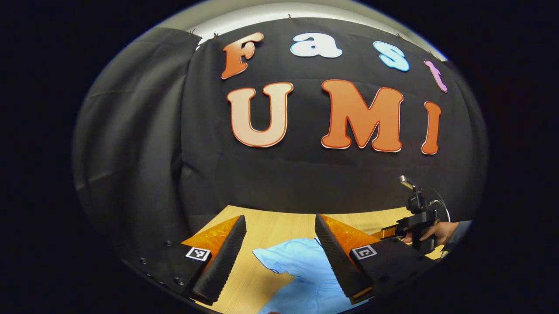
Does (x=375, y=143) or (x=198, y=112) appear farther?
(x=198, y=112)

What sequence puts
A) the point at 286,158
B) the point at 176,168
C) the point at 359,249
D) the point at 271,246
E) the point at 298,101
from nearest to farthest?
the point at 359,249, the point at 271,246, the point at 298,101, the point at 286,158, the point at 176,168

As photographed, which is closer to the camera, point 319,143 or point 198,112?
point 319,143

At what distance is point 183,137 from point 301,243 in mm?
916

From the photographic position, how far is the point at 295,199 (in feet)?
2.143

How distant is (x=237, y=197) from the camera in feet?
2.439

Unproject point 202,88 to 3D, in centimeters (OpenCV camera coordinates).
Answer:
(-43.0, -45.5, 61.0)

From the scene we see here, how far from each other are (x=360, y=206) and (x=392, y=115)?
1.654 ft

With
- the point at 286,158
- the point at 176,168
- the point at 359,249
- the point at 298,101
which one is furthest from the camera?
the point at 176,168

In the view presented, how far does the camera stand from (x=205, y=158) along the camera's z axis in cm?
72.6

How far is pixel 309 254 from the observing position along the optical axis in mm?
354

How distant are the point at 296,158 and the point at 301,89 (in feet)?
1.074

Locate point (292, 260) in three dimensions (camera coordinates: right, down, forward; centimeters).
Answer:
(4.6, 37.1, 33.6)

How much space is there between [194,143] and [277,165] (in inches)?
20.90

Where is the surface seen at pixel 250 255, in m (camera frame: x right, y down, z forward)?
(-0.095, 0.367, 0.355)

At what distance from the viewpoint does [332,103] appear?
47.6cm

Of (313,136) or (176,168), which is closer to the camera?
(313,136)

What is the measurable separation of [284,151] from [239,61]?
1.876 feet

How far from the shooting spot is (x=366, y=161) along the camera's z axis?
50.4 centimetres

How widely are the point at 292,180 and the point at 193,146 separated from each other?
615mm

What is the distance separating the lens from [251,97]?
0.557 meters

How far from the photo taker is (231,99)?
58.2 cm

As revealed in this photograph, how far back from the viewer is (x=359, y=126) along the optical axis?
0.473m
